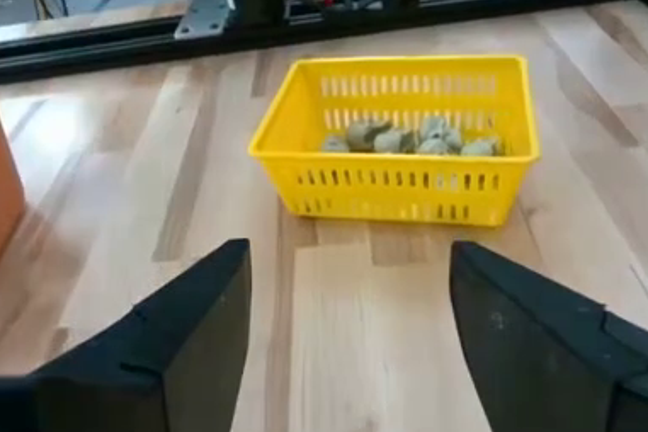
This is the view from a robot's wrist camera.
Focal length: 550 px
Operator: Give the straight-line distance between the yellow bin at pixel (341,186) and the tool tip.
Robot: 0.198 m
